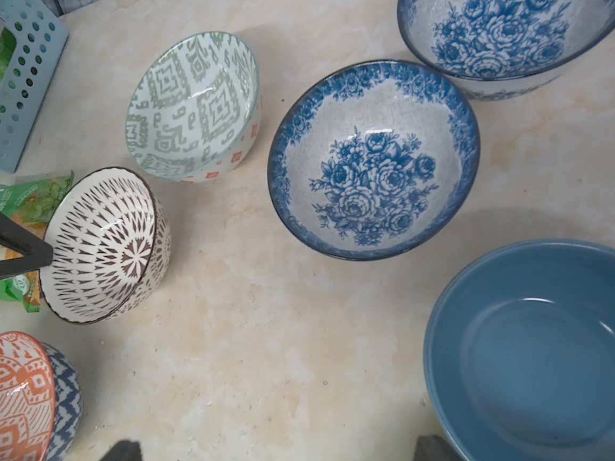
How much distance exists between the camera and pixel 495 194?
0.242 metres

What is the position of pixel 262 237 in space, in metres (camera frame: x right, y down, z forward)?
(-0.036, 0.005, 0.276)

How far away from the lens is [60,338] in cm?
30.8

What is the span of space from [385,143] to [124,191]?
0.204 m

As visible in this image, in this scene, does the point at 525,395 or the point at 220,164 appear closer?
the point at 525,395

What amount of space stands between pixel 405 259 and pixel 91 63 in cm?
41.6

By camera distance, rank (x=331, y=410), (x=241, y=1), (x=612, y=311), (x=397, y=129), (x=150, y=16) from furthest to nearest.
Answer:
(x=150, y=16) → (x=241, y=1) → (x=397, y=129) → (x=331, y=410) → (x=612, y=311)

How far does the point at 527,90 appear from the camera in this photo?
0.221m

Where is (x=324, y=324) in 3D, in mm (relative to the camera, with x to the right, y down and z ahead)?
(10, 60, 245)

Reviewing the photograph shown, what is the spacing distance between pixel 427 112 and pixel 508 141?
5.8 centimetres

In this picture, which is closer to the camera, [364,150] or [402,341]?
[402,341]

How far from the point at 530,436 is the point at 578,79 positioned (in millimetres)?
203

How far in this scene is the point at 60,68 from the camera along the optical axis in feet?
1.383

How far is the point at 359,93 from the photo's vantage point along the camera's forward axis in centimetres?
24.9

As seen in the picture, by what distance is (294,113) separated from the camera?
24.2 cm

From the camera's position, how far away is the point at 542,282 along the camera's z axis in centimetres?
20.3

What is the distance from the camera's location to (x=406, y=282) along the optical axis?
239 mm

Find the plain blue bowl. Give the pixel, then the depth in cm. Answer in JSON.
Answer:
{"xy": [584, 383], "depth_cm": 19.6}
